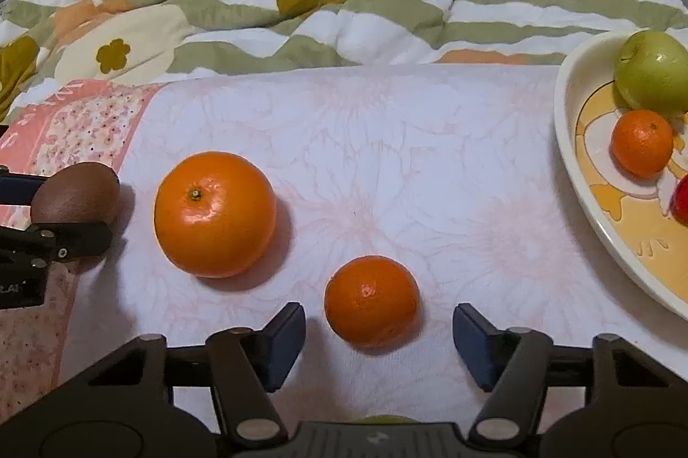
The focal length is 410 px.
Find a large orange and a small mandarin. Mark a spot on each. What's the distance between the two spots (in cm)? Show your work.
Large orange: at (215, 213), depth ~ 15.8 cm
Small mandarin: at (372, 301), depth ~ 14.5 cm
Offset across the image ~ 7.1 cm
Depth offset = 15.8 - 14.5 = 1.3 cm
Distance = sqrt(offset across the image**2 + depth offset**2) = sqrt(7.1**2 + 1.3**2) = 7.2 cm
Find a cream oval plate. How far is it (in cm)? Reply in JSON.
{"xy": [573, 163], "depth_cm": 16.3}
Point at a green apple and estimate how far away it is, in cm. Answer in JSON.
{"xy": [655, 70], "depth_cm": 17.7}
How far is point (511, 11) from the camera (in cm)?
56.7
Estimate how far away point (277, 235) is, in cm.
19.5
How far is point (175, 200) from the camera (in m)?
0.160
